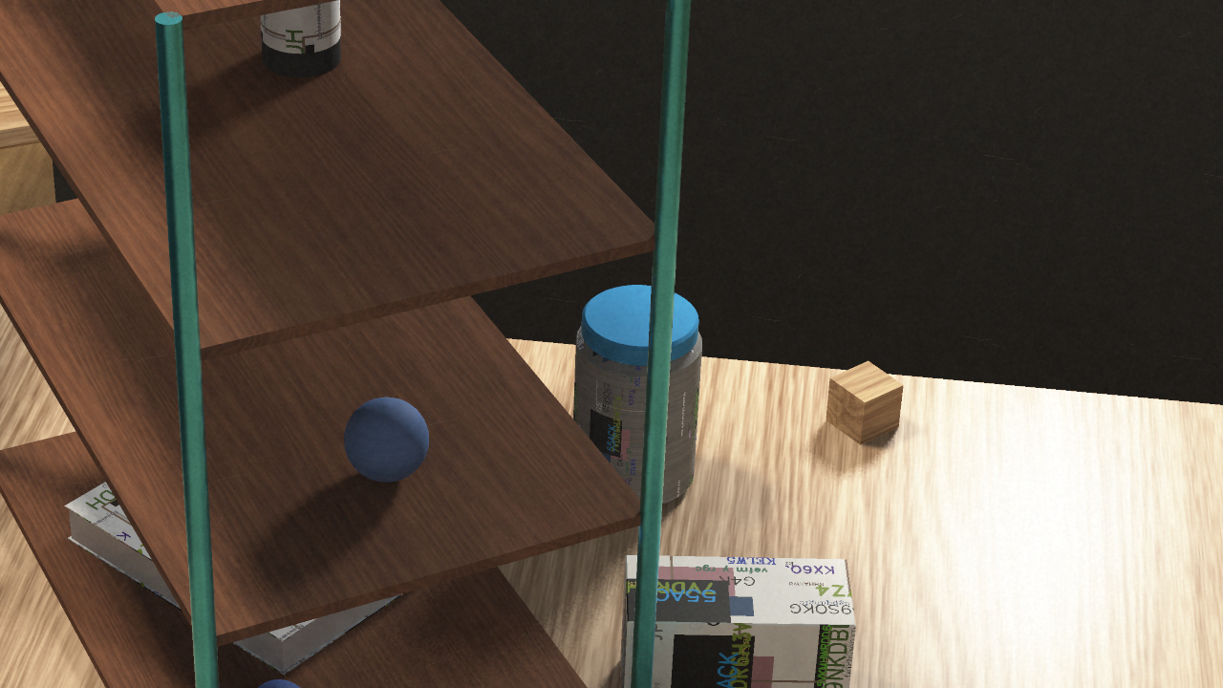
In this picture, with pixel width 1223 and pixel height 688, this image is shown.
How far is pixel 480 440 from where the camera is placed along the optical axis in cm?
161.2

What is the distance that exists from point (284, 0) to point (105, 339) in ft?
1.485

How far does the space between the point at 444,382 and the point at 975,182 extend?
778mm

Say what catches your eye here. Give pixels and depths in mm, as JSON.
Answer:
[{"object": "ball", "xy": [386, 440], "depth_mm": 1546}, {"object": "cube", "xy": [864, 402], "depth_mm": 1918}]

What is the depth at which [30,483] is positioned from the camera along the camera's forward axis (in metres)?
1.857

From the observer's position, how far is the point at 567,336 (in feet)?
8.011

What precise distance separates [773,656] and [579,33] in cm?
76.0

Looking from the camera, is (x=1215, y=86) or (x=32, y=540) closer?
(x=32, y=540)

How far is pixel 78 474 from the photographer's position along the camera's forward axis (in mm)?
1867

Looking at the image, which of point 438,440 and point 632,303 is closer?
point 438,440

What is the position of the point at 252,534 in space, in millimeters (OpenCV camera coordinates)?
(-193, 103, 1534)

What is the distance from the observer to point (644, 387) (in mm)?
1807

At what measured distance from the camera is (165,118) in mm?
1283

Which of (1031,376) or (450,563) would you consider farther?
(1031,376)

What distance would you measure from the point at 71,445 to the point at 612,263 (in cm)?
63.2

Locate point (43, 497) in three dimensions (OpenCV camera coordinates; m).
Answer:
(-0.368, 0.099, 1.846)

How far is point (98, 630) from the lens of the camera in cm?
173.8

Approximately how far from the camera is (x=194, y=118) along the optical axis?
60.79 inches
